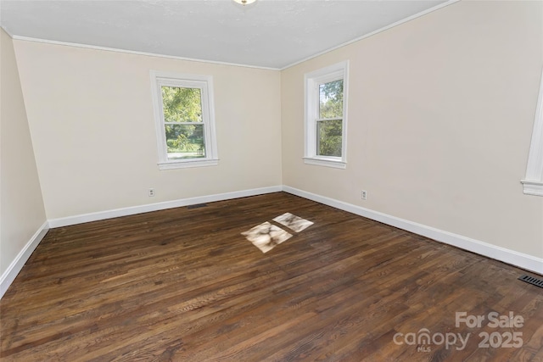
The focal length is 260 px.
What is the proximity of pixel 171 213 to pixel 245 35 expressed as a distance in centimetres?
289

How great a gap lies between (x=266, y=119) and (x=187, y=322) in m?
4.18

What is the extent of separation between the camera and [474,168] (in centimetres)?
262

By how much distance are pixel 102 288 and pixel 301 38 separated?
11.9 ft

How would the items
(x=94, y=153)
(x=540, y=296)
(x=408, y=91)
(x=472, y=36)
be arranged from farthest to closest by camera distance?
(x=94, y=153) > (x=408, y=91) > (x=472, y=36) > (x=540, y=296)

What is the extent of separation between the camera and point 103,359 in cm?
153

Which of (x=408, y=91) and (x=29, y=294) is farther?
(x=408, y=91)

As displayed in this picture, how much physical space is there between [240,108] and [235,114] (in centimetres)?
17

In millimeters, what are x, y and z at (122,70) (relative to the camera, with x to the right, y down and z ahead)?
(-2221, -1645, 3893)

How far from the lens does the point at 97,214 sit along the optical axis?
13.1 feet

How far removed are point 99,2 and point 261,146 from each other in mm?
3361

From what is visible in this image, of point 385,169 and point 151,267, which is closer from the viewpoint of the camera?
point 151,267

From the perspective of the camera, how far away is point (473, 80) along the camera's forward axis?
2551 millimetres

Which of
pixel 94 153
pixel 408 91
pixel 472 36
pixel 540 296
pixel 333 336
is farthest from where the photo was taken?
pixel 94 153

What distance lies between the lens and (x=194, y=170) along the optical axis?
4707 millimetres

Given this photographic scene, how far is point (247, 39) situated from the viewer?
11.5ft

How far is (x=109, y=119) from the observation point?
12.8 feet

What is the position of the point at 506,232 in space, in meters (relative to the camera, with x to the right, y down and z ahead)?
(2.23, 0.49, 2.48)

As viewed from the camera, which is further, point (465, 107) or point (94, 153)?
point (94, 153)

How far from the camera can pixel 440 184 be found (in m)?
2.92

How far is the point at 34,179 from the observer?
338 cm

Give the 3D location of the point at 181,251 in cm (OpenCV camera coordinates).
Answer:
(-101, 79, 293)

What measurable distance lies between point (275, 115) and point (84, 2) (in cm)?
349
